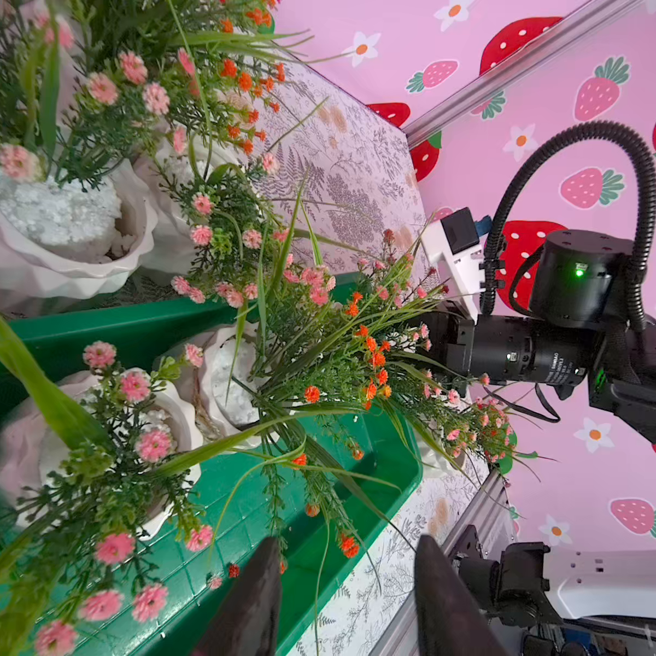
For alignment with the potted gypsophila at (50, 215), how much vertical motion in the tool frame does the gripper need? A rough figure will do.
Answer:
2 inches up
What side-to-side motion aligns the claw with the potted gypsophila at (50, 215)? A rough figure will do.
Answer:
7 inches left
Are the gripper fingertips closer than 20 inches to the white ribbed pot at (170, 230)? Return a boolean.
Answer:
True
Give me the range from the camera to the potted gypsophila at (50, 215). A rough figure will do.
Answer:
About 8 inches
